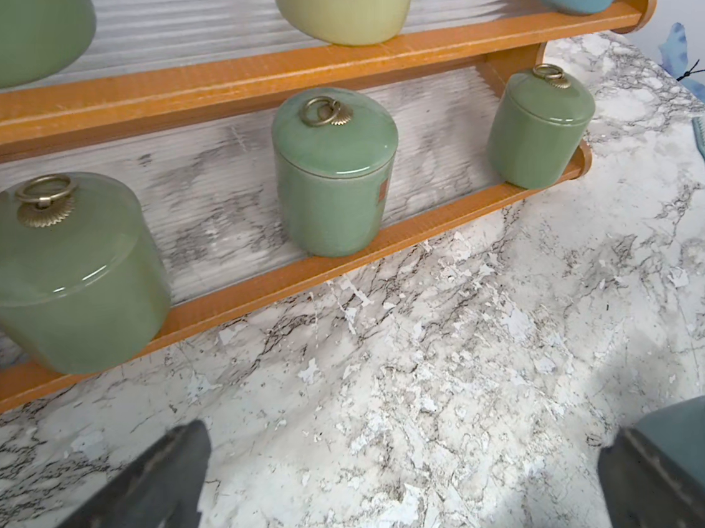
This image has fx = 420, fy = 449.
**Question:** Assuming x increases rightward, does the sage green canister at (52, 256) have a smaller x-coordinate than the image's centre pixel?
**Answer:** Yes.

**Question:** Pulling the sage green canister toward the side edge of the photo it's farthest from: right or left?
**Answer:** Right.

